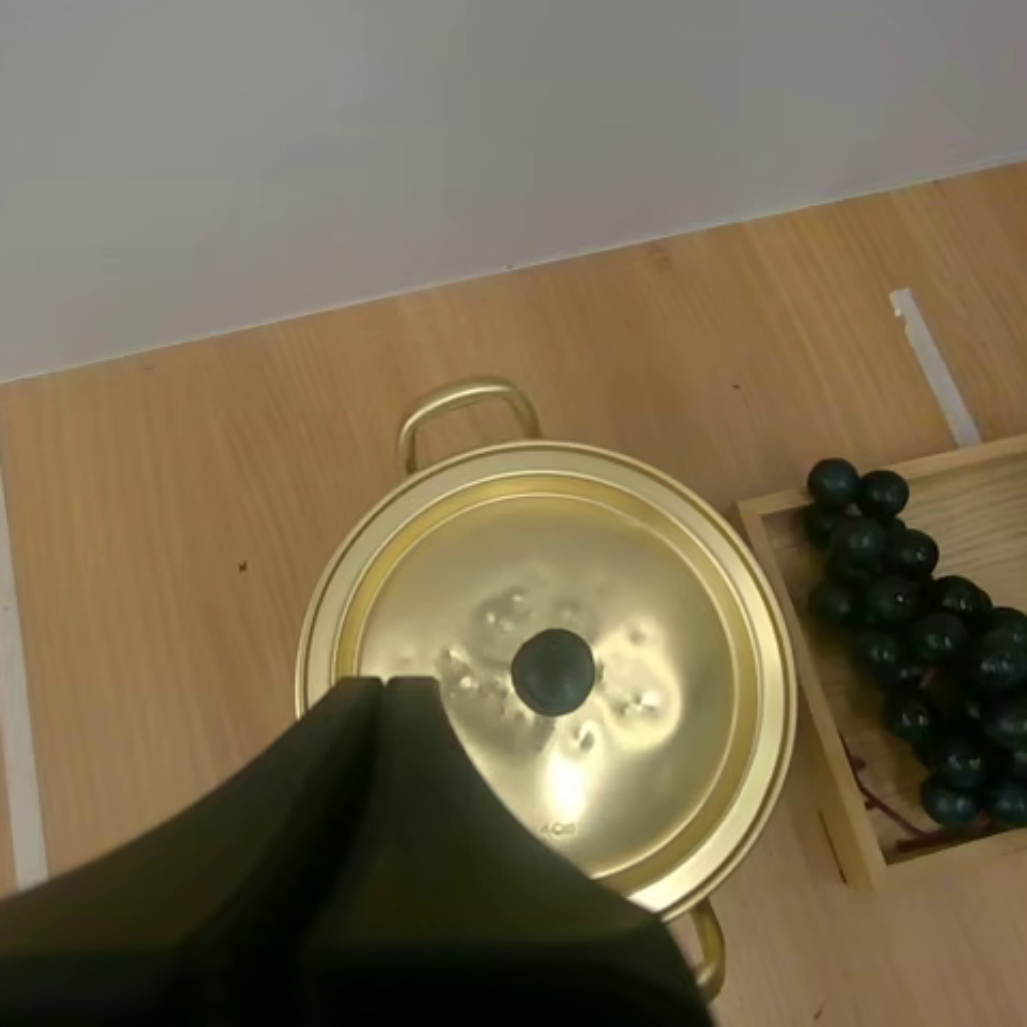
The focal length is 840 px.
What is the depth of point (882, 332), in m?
0.410
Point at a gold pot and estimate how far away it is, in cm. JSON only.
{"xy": [645, 758], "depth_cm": 27.8}
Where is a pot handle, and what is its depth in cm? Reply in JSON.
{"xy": [469, 390], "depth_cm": 29.5}
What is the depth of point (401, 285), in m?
0.405
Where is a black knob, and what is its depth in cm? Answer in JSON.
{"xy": [555, 664], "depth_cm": 25.9}
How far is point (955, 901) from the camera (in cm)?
33.4
